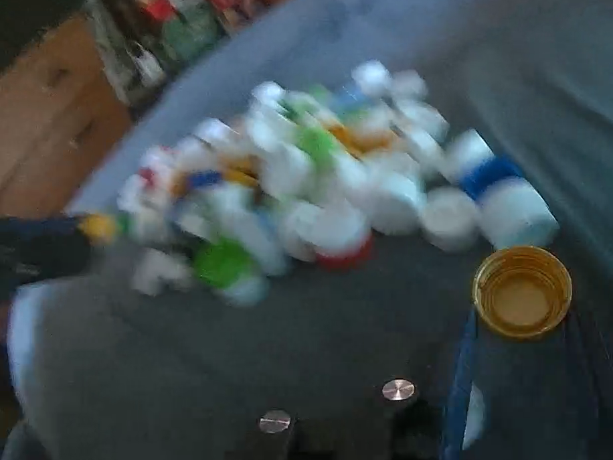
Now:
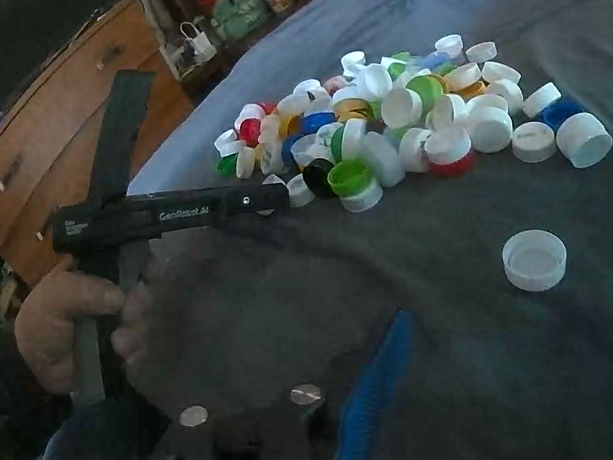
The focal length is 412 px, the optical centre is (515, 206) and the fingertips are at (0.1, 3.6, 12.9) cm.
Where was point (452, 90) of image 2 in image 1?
[355, 144]
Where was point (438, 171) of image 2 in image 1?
[324, 263]
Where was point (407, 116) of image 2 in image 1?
[293, 185]
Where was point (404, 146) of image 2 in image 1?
[283, 228]
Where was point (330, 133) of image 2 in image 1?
[208, 202]
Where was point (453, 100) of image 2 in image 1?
[344, 166]
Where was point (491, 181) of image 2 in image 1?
[391, 279]
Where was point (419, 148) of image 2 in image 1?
[299, 233]
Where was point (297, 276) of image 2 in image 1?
[161, 392]
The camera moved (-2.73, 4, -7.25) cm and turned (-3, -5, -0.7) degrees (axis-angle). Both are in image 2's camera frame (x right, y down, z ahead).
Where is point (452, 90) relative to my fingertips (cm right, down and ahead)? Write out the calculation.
In image 1: (355, 144)
Lens distortion: too large to triangulate
Depth by eye ≈ 32.8 cm
Right of the camera ≈ -5.2 cm
Down from the camera ≈ -9.6 cm
From the fingertips = (right, down, depth) − fingertips = (-5.2, -9.6, 32.8) − (0.1, 3.6, 12.9) = (-5.3, -13.2, 19.9) cm
Between the fingers? no
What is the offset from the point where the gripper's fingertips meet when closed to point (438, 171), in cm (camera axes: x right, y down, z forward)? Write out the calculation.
In image 1: (324, 263)
Lens distortion: too large to triangulate
Depth by eye ≈ 26.9 cm
Right of the camera = (x − centre x) × depth ÷ focal length = (438 − 515) × 26.9 ÷ 412 = -5.0 cm
Down from the camera = (y − centre y) × depth ÷ focal length = (171 − 206) × 26.9 ÷ 412 = -2.3 cm
From the fingertips = (right, down, depth) − fingertips = (-5.0, -2.3, 26.9) − (0.1, 3.6, 12.9) = (-5.1, -5.9, 14.0) cm
Between the fingers? no
